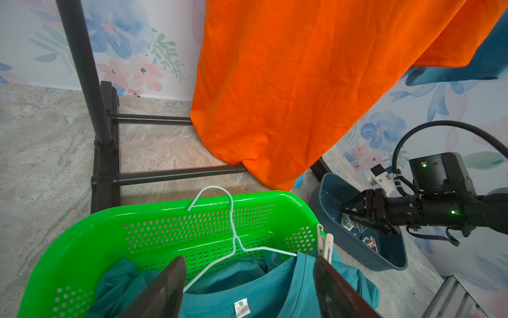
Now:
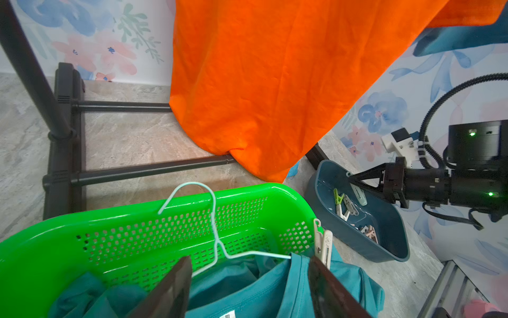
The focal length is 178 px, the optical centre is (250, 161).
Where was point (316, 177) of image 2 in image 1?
[320, 189]
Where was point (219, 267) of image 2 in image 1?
[233, 262]
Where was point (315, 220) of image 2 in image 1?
[318, 225]
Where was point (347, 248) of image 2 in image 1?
[348, 256]
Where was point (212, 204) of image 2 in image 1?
[230, 205]
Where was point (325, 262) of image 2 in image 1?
[327, 259]
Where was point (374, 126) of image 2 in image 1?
[376, 143]
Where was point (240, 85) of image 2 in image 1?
[255, 105]
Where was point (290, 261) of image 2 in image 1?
[295, 258]
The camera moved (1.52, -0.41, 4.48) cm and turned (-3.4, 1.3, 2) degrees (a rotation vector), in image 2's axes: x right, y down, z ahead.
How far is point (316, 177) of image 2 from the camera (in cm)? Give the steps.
Same point in image 1: (320, 189)
Lens distortion: small
Without the rotation = (320, 189) rotated by (3.4, -1.3, -2) degrees = (316, 176)
Shift in y = 176 − 177 = -1 px, too small to triangulate
Estimated depth ≈ 41.0 cm
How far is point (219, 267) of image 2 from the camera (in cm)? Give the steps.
Same point in image 1: (233, 262)
Lens distortion: small, but non-square pixels can throw off triangulation
Estimated depth ≈ 26.4 cm
